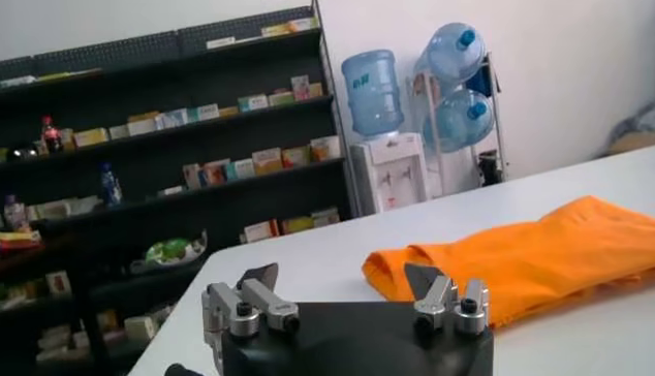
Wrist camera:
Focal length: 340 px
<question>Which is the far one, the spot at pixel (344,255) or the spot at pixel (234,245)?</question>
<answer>The spot at pixel (234,245)</answer>
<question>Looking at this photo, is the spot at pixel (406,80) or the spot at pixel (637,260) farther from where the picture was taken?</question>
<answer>The spot at pixel (406,80)</answer>
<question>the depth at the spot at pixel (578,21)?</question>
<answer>Roughly 2.04 metres</answer>
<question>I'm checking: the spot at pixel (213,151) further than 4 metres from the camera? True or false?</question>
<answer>False</answer>
